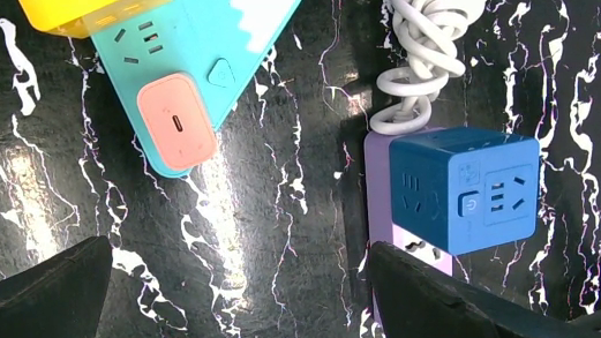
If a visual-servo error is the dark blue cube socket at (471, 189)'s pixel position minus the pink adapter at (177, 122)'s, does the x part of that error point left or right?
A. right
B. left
A
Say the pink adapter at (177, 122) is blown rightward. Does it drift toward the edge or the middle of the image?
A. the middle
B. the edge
A
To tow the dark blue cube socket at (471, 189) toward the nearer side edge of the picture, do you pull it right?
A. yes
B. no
A
